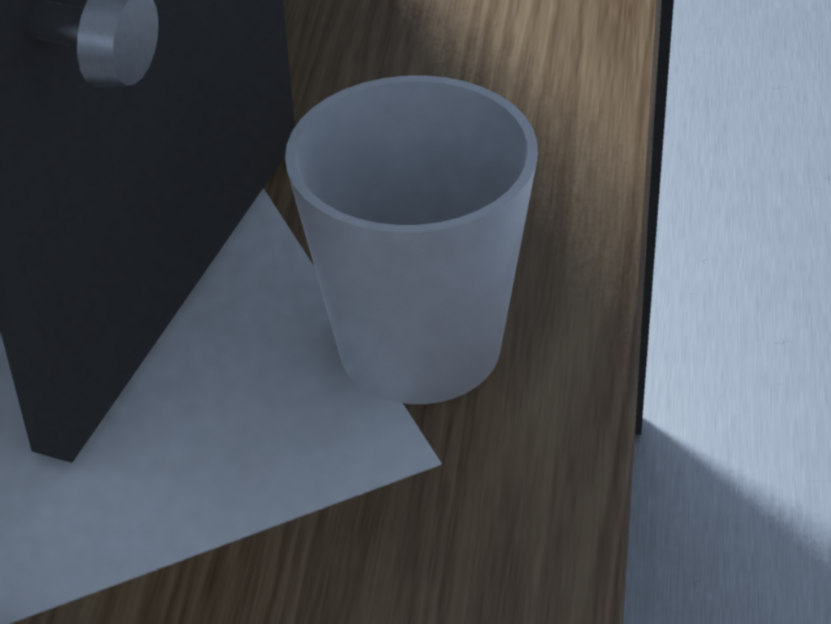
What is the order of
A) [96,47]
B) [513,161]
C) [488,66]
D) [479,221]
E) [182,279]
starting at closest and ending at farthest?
[96,47]
[479,221]
[513,161]
[182,279]
[488,66]

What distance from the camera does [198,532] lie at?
0.531 meters

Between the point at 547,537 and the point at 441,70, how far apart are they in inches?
9.14

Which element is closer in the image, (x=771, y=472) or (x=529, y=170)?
(x=529, y=170)

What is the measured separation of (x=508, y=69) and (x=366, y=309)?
19.0 cm

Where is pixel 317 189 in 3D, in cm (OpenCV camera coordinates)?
(-3.0, -3.7, 55.2)

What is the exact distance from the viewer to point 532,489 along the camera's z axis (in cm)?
53.9

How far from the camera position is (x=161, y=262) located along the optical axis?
57.5 centimetres

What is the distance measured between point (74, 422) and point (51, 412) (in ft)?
0.034

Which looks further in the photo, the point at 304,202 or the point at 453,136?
the point at 453,136

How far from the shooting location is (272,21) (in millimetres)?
615

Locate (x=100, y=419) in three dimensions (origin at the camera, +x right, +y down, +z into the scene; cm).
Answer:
(-9.7, 3.3, 56.0)

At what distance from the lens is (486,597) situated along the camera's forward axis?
1.676ft

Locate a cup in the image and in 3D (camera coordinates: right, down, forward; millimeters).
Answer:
[422,278], at (2, -10, 519)

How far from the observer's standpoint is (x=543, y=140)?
2.169 ft

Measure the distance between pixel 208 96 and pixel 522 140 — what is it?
108mm

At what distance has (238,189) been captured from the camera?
2.037 feet

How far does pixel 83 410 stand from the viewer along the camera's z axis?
1.796ft
